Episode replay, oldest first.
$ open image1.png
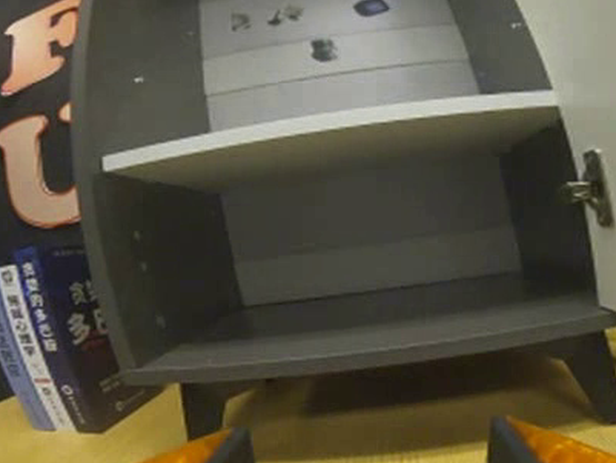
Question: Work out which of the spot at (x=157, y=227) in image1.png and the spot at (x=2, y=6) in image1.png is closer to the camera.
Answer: The spot at (x=157, y=227) in image1.png.

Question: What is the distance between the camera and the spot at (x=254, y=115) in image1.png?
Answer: 702 millimeters.

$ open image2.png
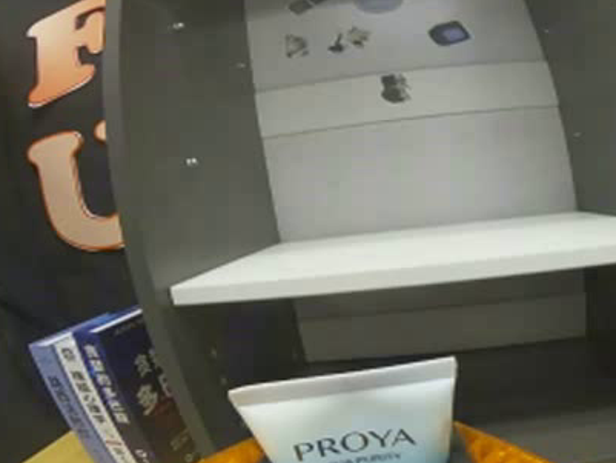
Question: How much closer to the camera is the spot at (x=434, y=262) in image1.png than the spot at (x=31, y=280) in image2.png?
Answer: 383 millimeters.

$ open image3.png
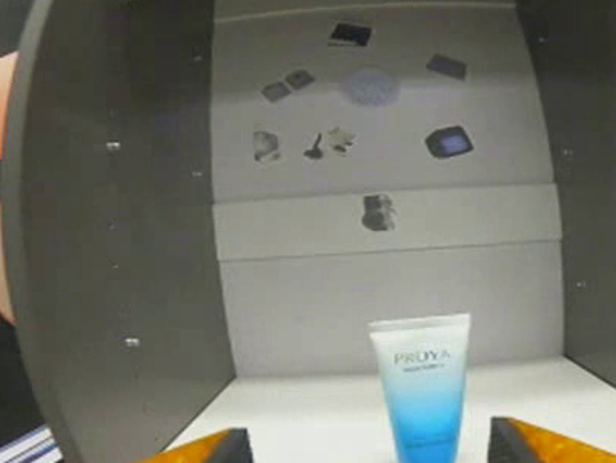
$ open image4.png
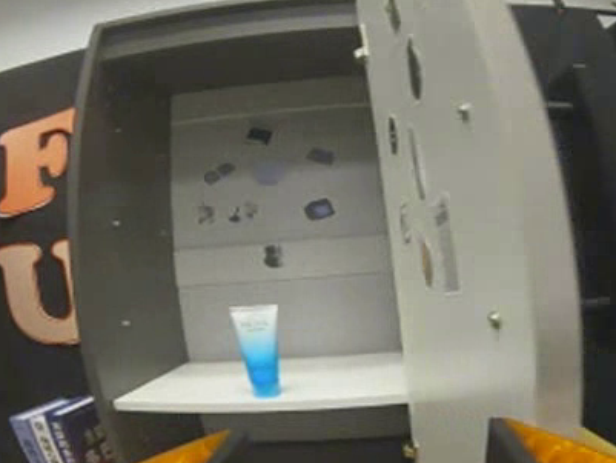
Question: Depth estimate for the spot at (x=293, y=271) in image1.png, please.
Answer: 697 millimeters.

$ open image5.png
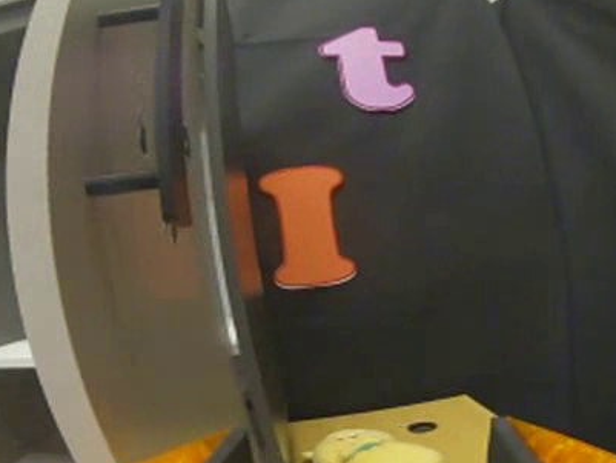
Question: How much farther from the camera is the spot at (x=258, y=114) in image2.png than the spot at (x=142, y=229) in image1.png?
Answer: 205 millimeters.

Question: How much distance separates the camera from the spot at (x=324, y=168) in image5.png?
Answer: 1129 millimeters.

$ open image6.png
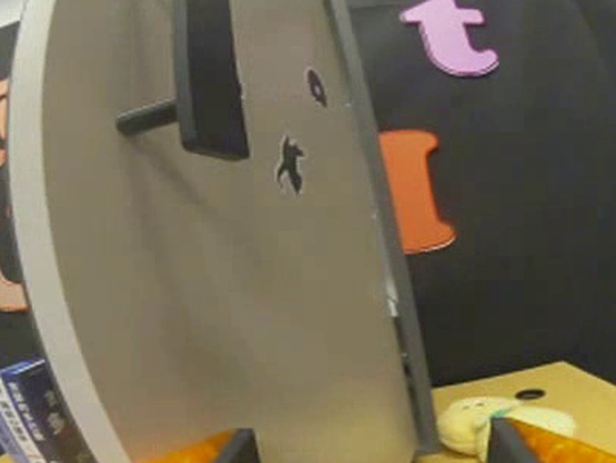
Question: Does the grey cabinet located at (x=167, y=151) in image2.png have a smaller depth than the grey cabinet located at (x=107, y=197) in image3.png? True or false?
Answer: False.

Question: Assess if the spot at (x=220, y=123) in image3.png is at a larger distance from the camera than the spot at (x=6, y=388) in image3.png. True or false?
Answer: False.

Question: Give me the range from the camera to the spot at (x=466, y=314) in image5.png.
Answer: 1097 millimeters.

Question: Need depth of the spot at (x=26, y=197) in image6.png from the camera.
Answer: 128 millimeters.

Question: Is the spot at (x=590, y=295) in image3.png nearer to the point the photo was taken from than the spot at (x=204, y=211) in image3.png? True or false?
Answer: True.

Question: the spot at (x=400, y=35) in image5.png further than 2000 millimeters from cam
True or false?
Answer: False.

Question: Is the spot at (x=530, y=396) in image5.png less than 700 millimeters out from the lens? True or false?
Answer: False.

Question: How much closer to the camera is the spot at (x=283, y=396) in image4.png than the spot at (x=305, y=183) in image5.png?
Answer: 526 millimeters.

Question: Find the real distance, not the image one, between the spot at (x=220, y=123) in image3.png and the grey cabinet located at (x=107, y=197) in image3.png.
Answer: 277 millimeters.

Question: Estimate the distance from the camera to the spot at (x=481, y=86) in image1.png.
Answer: 623 millimeters.

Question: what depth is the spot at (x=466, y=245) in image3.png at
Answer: 550 millimeters.

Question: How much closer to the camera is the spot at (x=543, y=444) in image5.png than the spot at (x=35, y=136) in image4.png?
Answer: 1125 millimeters.

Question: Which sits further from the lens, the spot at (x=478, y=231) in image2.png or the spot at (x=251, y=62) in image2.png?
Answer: The spot at (x=251, y=62) in image2.png.

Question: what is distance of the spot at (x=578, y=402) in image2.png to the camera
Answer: 436 millimeters.

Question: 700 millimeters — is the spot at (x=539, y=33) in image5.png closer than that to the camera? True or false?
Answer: False.

